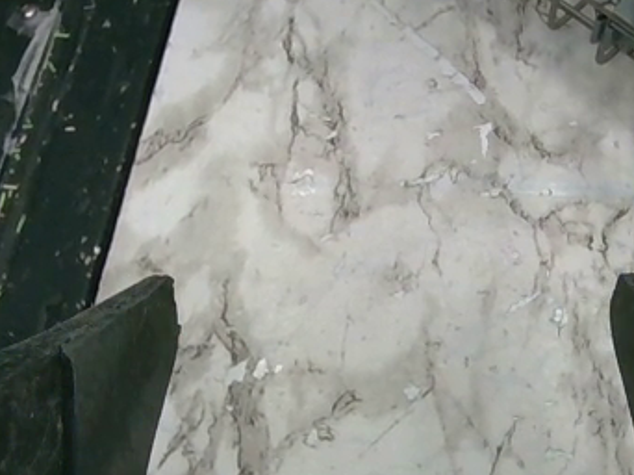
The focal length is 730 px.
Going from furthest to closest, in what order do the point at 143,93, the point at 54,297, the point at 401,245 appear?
1. the point at 143,93
2. the point at 54,297
3. the point at 401,245

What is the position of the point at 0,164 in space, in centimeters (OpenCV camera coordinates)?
(-15.8, -3.8, 39.4)

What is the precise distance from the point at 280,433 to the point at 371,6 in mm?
226

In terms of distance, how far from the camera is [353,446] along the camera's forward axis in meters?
0.31

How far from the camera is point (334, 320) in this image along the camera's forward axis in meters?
0.34

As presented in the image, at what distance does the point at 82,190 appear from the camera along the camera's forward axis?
383 millimetres

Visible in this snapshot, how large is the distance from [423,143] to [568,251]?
0.291ft

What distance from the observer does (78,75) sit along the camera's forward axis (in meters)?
0.41

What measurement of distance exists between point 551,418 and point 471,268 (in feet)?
0.24

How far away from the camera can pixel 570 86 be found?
35.5 centimetres

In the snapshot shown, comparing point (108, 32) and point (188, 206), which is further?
point (108, 32)

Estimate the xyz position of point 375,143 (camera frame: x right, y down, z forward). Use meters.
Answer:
(0.030, -0.047, 0.363)

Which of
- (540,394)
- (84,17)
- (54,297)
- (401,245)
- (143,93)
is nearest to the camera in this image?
(540,394)

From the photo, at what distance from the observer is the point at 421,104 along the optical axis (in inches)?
14.43

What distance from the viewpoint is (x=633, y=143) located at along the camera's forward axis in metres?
0.34

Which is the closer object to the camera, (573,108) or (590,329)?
(590,329)

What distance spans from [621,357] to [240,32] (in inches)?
12.36

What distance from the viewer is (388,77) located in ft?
1.23

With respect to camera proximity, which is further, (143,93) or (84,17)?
(84,17)

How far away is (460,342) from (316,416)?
70 millimetres

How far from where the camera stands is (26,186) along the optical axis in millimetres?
390

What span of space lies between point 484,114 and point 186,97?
6.14 inches

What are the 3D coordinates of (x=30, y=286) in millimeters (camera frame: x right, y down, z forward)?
(-133, 23, 368)
